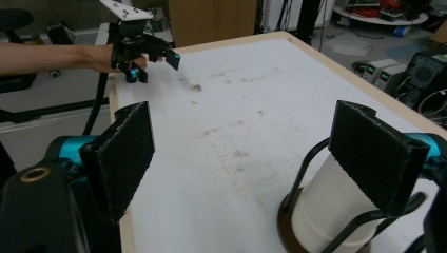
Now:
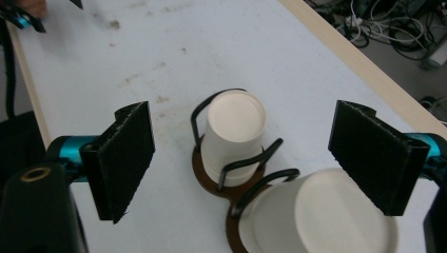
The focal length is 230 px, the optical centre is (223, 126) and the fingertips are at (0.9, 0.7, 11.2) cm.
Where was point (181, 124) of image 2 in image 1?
[262, 181]
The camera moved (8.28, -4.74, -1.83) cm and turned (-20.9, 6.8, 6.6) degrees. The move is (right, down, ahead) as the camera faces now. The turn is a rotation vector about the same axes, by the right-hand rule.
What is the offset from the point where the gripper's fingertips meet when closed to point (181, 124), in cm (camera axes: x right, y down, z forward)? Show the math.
Same point in image 1: (262, 181)
Lens distortion: small
Corrected for the turn = (262, 181) rotated by (20.9, -6.8, -6.6) degrees = (235, 93)
Disparity in x = 235 - 181 = 54 px
Pixels from centre = 235 - 223 = 12 px
Depth = (focal length · move right - pixels from centre · move ahead) / disparity = (230 · 8.28 - 12 · (-1.83)) / 54 = (1904.4 - (-21.96)) / 54 = 1926.36 / 54 = 35.7 cm
Right of the camera = (x - centre x) · depth / focal length = (181 - 223) · 35.7 / 230 = -6.5 cm
Down from the camera = (y - centre y) · depth / focal length = (124 - 126) · 35.7 / 230 = -0.3 cm
Offset = (right, down, depth) - fingertips = (-6.5, -0.3, 35.7) - (0.9, 0.7, 11.2) = (-7.4, -1.0, 24.5) cm
Between the fingers? no
